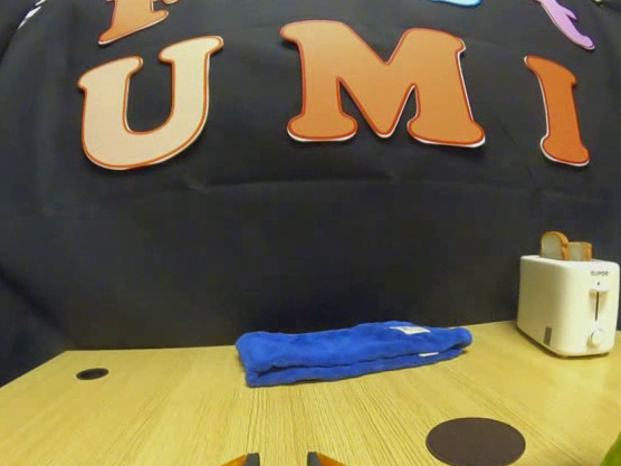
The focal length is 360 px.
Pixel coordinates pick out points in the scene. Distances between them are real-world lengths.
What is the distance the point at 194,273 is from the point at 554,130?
82.1cm

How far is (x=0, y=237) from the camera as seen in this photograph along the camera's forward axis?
55.9 centimetres

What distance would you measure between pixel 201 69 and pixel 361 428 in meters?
0.731

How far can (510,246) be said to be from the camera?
63.6cm

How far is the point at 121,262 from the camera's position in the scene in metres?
0.616

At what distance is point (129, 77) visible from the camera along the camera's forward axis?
62.3 centimetres

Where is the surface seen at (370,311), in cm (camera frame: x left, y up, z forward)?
(-11.3, -16.1, 64.1)

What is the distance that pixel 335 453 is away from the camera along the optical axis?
0.271m

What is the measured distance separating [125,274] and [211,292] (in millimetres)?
178

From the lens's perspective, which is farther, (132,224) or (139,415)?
(132,224)

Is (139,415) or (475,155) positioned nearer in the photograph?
(139,415)

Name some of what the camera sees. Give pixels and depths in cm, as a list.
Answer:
- dark coaster [475, 443]: 25.5 cm
- table [44, 446]: 23.2 cm

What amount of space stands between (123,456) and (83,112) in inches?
28.64

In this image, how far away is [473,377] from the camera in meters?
0.414

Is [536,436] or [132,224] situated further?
[132,224]

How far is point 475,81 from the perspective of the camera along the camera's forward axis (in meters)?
0.633

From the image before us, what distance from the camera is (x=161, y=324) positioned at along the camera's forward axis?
24.55 inches

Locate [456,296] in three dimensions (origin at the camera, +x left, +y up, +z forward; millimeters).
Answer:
(-285, -128, 643)
